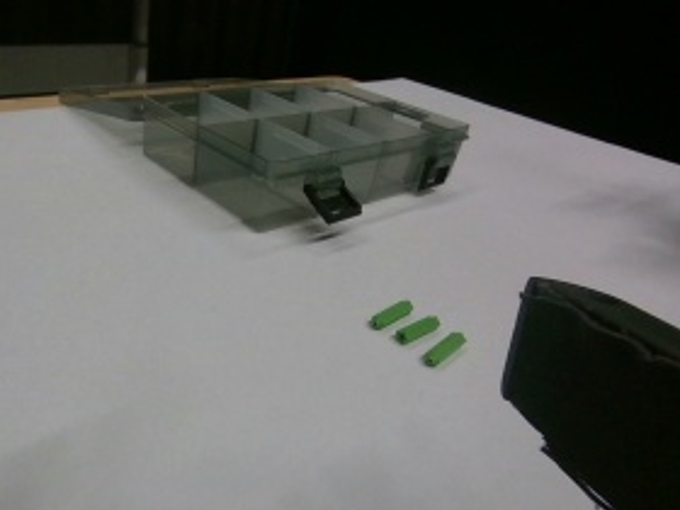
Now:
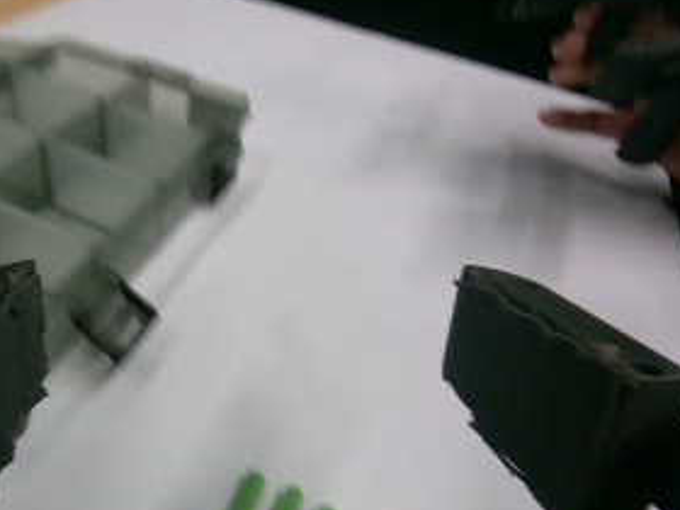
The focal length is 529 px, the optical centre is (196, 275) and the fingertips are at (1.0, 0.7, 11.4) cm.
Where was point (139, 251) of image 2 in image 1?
[360, 175]
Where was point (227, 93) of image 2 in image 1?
[451, 123]
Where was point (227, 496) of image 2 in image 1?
[381, 308]
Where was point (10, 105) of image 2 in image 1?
[292, 97]
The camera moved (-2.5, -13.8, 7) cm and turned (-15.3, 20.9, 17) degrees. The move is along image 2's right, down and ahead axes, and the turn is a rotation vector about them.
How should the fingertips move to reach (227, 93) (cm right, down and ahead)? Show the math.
Match in image 1: (451, 123)
Lens distortion: small
With the camera's turn undone = (451, 123) rotated by (15.3, -20.9, -17) degrees = (183, -69)
Shift in y = -69 − 93 = -162 px
Pixels from centre = -69 − 275 = -344 px
Depth = (focal length × move down − pixels from centre × move ahead) / shift = (529 × (-13.8) − (-344) × 7) / (-162) = (-7300.2 − (-2408)) / (-162) = -4892.2 / (-162) = 30.2 cm
Right of the camera = (x − centre x) × depth / focal length = (227 − 196) × 30.2 / 529 = 1.8 cm
Down from the camera = (y − centre y) × depth / focal length = (93 − 275) × 30.2 / 529 = -10.4 cm
From the fingertips = (right, down, depth) − fingertips = (1.8, -10.4, 30.2) − (1.0, 0.7, 11.4) = (0.8, -11.1, 18.8) cm
Between the fingers? no
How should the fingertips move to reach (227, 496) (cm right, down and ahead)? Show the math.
Match in image 1: (381, 308)
Lens distortion: small
With the camera's turn undone = (381, 308) rotated by (15.3, -20.9, -17) degrees = (165, 141)
Shift in y = 141 − 496 = -355 px
Pixels from centre = 141 − 275 = -134 px
Depth = (focal length × move down − pixels from centre × move ahead) / shift = (529 × (-13.8) − (-134) × 7) / (-355) = (-7300.2 − (-938)) / (-355) = -6362.2 / (-355) = 17.9 cm
Right of the camera = (x − centre x) × depth / focal length = (227 − 196) × 17.9 / 529 = 1.0 cm
Down from the camera = (y − centre y) × depth / focal length = (496 − 275) × 17.9 / 529 = 7.5 cm
From the fingertips = (right, down, depth) − fingertips = (1.0, 7.5, 17.9) − (1.0, 0.7, 11.4) = (0.0, 6.8, 6.5) cm
Between the fingers? no
